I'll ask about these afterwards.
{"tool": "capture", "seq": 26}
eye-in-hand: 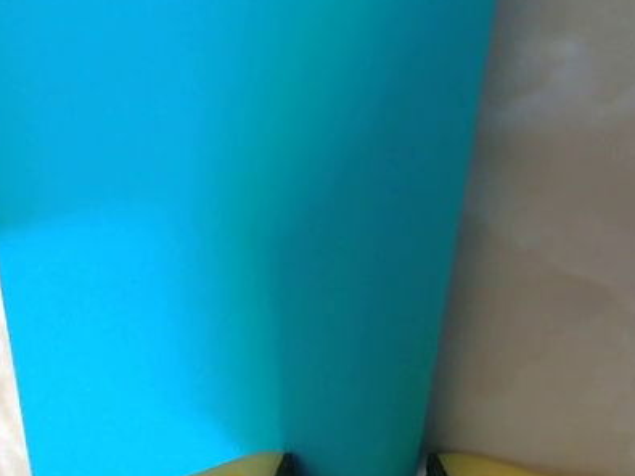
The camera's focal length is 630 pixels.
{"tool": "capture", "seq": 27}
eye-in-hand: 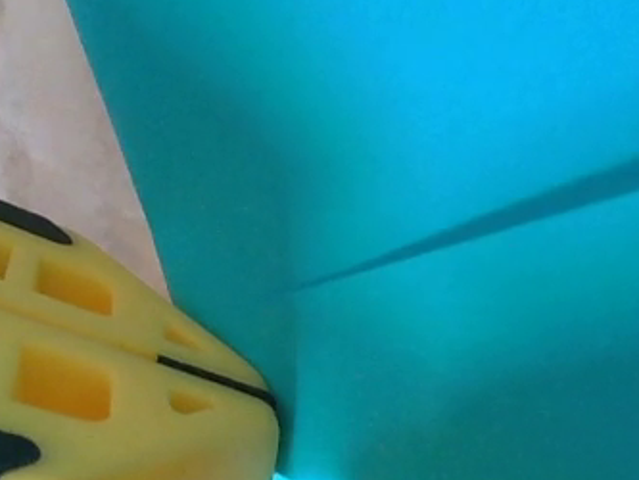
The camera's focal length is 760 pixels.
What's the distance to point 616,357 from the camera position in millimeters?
~60 mm

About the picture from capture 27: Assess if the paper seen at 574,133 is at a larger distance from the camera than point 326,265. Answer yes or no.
No

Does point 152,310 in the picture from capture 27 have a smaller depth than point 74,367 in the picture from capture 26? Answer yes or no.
Yes

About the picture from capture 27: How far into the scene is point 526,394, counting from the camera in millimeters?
~67 mm

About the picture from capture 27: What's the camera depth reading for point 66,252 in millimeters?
~98 mm

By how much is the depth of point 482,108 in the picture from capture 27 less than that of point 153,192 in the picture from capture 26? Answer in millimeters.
33 mm

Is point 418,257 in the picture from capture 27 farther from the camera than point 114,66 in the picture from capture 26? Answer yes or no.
No

